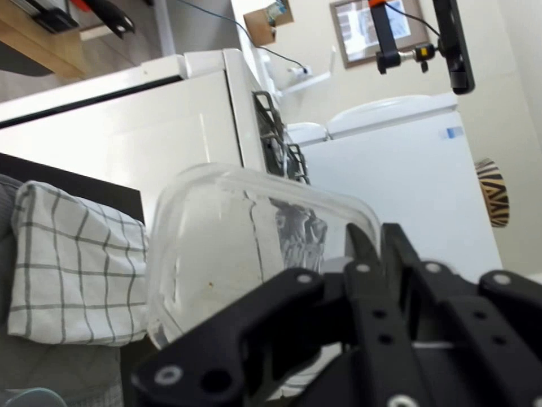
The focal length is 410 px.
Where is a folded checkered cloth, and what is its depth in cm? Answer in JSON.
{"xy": [78, 271], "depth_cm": 41.4}
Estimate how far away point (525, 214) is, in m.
2.252
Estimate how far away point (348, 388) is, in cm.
8.2
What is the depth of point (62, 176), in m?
0.461
